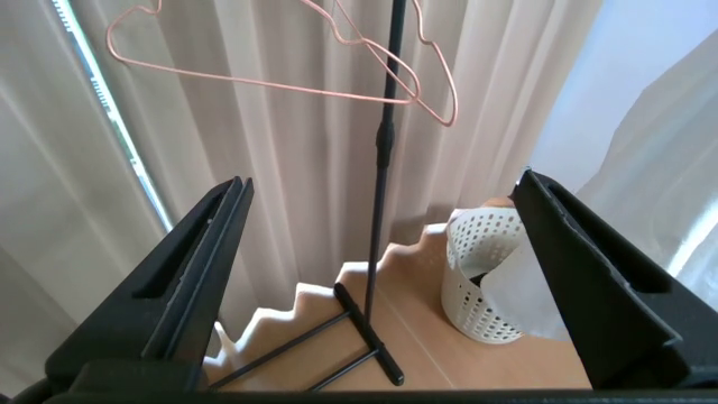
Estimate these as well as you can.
The depth of pixel (626, 57) is 1.18 meters.
Measured from the camera, pixel (461, 265) is 1.45 meters away.
Looking at pixel (290, 315) and pixel (42, 301), the one further back is pixel (290, 315).
